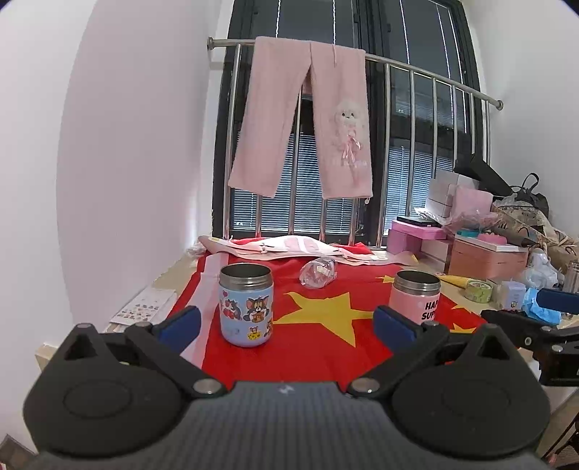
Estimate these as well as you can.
Operator: From the camera, how far is point (181,238)? (Unit: meters) Roughly is fine.
Robot: 0.86m
Operator: Would you say point (214,163) lies more than 1.4m from where the camera is? True or false?
Robot: false
Operator: Distance of point (187,125) from the lens? (Unit: meters) Roughly is fine.
Robot: 0.82m
Operator: Between point (214,163) and point (187,125), what's the distance? (Unit: meters) Roughly is fine.
Robot: 0.28m
Operator: distance camera point (294,151)
(Unit: meters) Roughly is fine.
Robot: 1.03m
Operator: How far does point (385,116) lie from the point of view of this shot? (Unit: meters) Roughly is fine.
Robot: 1.04m
Operator: From point (294,151), how far is point (229,74)? (Unit: meters) Roughly is fine.
Robot: 0.47m
Operator: distance from camera to point (229,74)? (Unit: meters) Roughly is fine.
Robot: 0.99m
